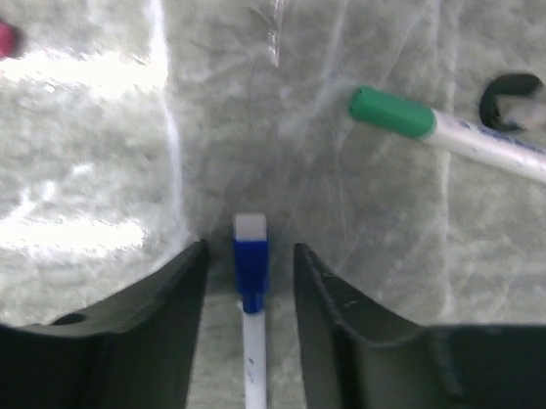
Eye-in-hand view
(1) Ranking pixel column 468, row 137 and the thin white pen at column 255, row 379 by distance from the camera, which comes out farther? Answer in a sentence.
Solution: The thin white pen at column 255, row 379 sits farther back.
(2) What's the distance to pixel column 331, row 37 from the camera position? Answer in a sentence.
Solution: It's roughly 13.5cm from the lens.
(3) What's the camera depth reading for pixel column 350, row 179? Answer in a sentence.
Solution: Pixel column 350, row 179 sits about 15.3cm away.
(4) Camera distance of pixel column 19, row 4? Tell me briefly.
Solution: Close to 11.7cm.
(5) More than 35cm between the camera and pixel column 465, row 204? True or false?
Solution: false
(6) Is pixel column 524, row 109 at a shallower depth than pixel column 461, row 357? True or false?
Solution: false
